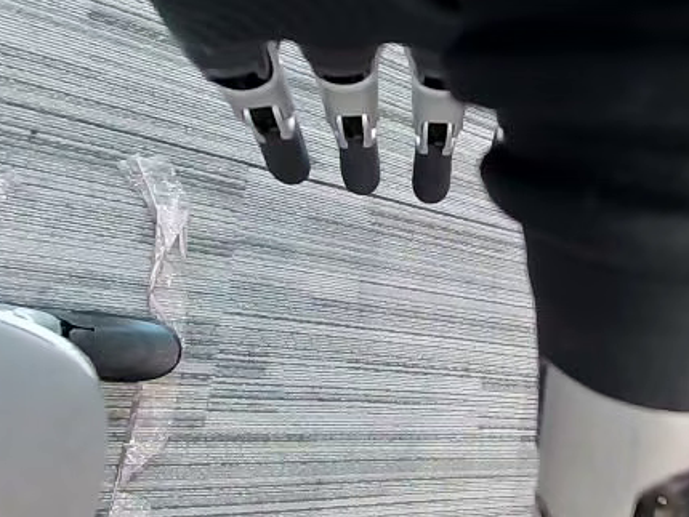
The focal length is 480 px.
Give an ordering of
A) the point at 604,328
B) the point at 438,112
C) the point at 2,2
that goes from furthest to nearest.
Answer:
the point at 2,2 → the point at 438,112 → the point at 604,328

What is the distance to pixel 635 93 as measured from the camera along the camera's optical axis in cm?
4.3

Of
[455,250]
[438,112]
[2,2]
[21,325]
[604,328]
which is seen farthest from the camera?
[455,250]

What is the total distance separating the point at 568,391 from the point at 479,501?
28.36 inches

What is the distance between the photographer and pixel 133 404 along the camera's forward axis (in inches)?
21.99

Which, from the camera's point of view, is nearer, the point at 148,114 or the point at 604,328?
the point at 604,328

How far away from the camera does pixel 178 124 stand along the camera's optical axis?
575mm

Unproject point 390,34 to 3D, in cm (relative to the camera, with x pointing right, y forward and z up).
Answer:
(0.7, 6.9, 3.2)

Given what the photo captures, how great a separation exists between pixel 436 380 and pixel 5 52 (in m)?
0.60

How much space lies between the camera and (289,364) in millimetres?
605

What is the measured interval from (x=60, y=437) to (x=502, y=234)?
2.019 ft

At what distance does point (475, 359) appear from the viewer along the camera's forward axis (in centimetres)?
68.0

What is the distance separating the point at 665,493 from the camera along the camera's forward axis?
0.06 m

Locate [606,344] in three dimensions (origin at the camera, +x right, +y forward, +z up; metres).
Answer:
(0.032, 0.056, -0.011)

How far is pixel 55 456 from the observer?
0.611ft

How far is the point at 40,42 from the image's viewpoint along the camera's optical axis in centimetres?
54.1

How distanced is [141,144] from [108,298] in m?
0.17

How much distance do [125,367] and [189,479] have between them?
0.15 metres

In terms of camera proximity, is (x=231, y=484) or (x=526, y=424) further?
(x=526, y=424)

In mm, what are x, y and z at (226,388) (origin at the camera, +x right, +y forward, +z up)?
(-133, 586, -150)

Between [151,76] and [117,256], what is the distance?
0.651ft

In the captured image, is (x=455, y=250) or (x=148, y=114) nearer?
(x=148, y=114)

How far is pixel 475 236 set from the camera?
68.2 centimetres
